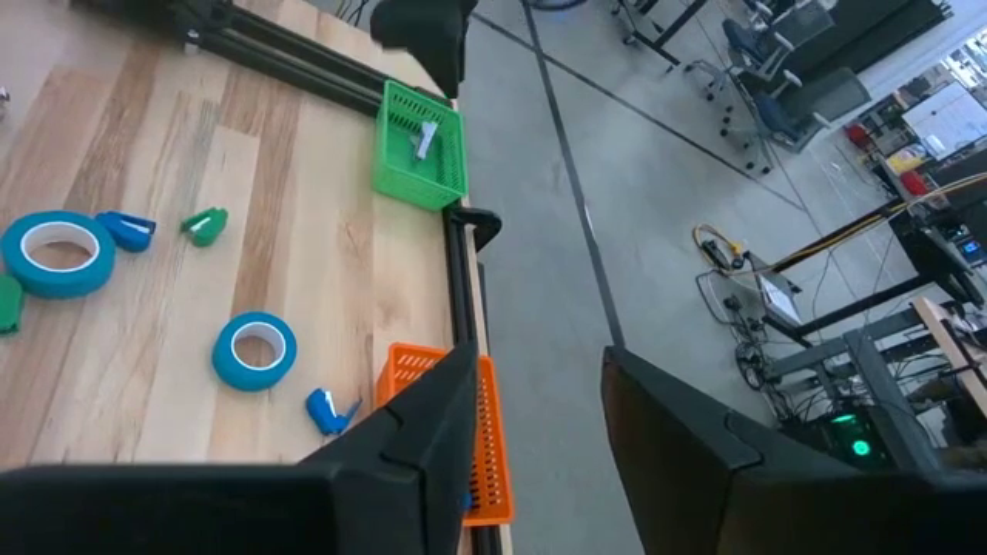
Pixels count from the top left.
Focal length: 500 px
The TCP must translate sideways to align with the blue tape roll located at <56, 225>, by 33.4 centimeters to the left.
The depth of the blue tape roll located at <56, 225> is 36.6 centimeters.
The side-to-side move that centers the gripper on the orange bin located at <412, 359> is 8.8 centimeters to the left.
